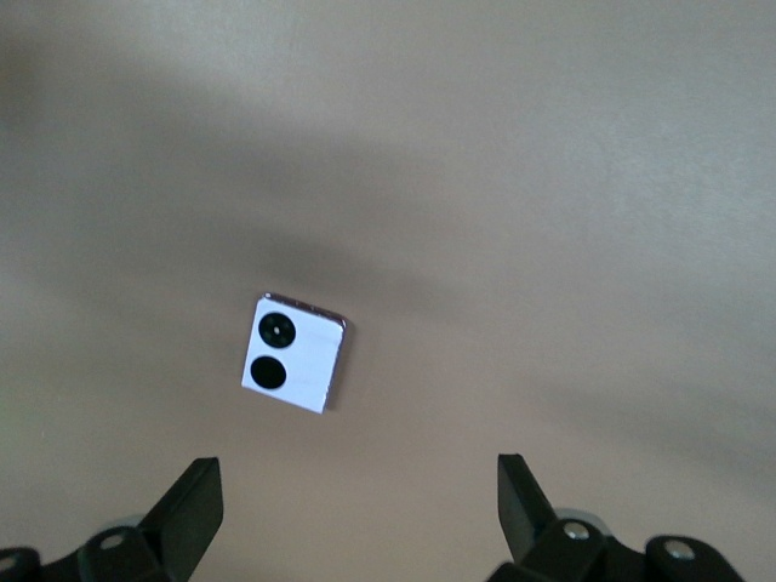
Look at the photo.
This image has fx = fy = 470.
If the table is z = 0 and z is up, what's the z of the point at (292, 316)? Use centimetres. 1.7 centimetres.
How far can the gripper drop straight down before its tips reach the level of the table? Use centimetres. 21.0 centimetres.
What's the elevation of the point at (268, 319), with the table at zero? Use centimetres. 1.8 centimetres.
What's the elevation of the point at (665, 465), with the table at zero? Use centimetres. 0.0 centimetres.
